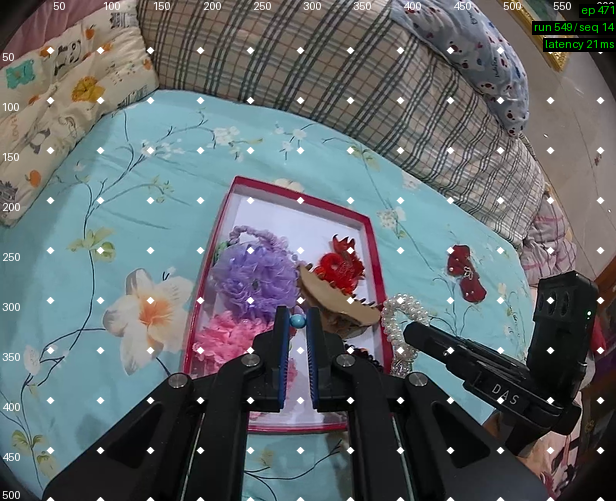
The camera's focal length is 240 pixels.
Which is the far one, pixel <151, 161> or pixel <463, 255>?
Pixel <463, 255> is deeper.
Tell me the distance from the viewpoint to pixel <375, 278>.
30.6cm from the camera.
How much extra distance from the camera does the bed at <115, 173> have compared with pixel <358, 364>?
18.3cm behind.
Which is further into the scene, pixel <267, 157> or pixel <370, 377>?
Pixel <267, 157> lies farther out.
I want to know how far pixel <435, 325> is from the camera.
The depth is 32.7cm.
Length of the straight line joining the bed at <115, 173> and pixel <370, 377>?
Estimated: 37.9cm.
